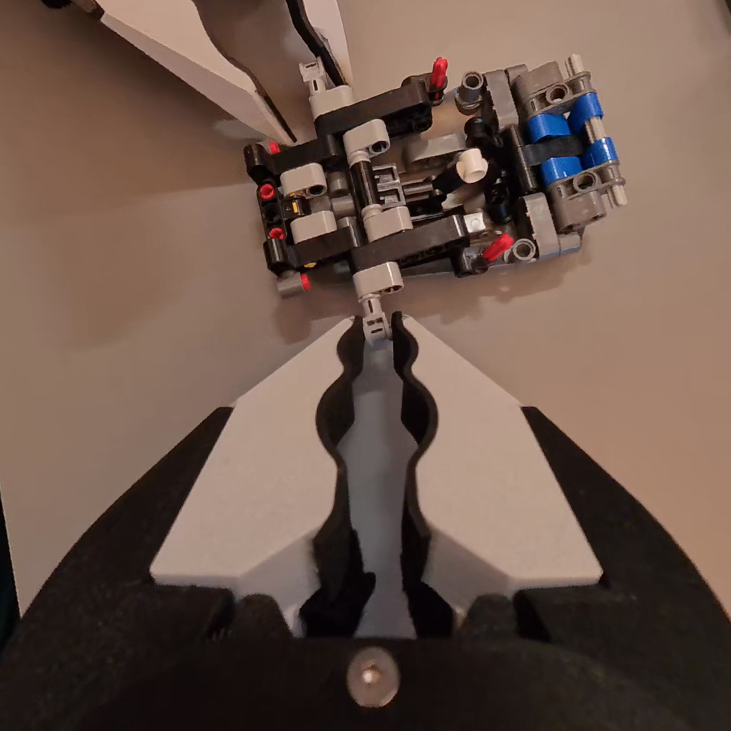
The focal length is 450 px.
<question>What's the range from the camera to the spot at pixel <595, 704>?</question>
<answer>4.7 cm.</answer>
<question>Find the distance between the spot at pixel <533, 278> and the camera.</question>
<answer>16.8 cm.</answer>
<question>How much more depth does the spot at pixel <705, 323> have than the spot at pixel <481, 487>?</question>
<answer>8.5 cm.</answer>
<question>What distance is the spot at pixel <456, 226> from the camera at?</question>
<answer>14.0 cm.</answer>
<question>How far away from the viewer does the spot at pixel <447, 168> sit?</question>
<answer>15.4 cm.</answer>
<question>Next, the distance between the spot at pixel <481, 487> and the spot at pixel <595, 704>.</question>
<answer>3.3 cm.</answer>
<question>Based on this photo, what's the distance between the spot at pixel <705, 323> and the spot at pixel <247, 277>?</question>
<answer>17.1 cm.</answer>
